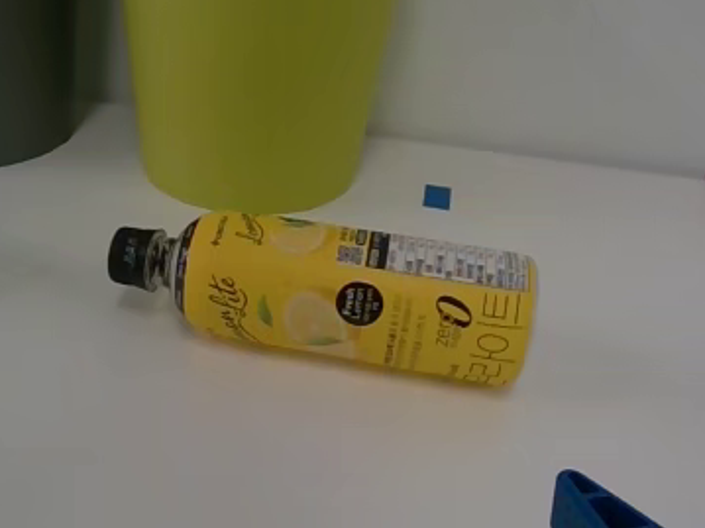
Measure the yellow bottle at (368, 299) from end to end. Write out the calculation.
Real size ~ 20.4 cm
Opposite edges: (108, 257), (531, 326)
Apparent size = sqrt((531 - 108)**2 + (326 - 257)**2) = 429 px
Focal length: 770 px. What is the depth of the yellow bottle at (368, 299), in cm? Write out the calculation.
Distance from the camera = focal length * real size / apparent size = 770 * 20.4 / 429 = 36.6 cm
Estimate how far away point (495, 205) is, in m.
0.55
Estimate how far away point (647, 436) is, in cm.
35.5
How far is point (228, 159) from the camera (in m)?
0.49
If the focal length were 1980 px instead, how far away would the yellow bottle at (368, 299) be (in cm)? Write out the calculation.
Distance from the camera = focal length * real size / apparent size = 1980 * 20.4 / 429 = 94.2 cm
